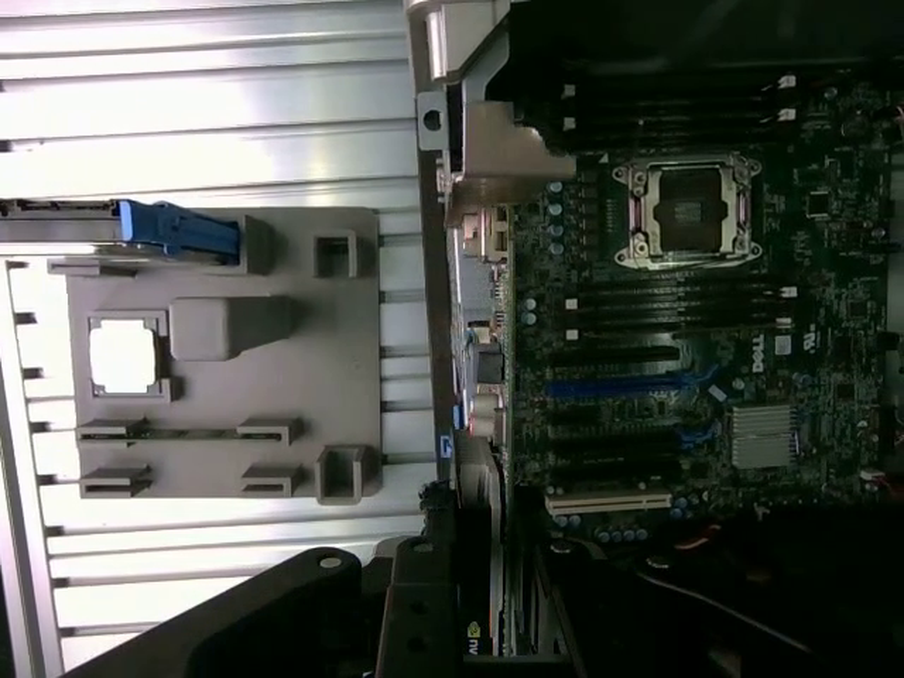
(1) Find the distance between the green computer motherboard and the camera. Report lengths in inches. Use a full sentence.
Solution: From the viewpoint of this photo, the green computer motherboard is 15.1 inches away.
